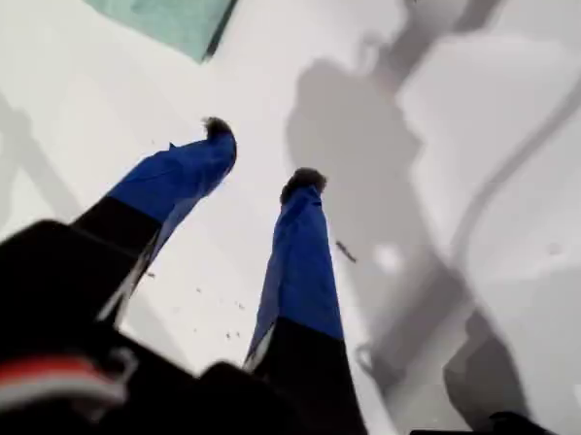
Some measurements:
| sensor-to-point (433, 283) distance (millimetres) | 243 |
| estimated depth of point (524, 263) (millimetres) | 222 |
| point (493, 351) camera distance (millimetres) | 238 |
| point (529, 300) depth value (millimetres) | 224 |
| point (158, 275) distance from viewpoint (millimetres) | 324 |
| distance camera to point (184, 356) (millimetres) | 332 |
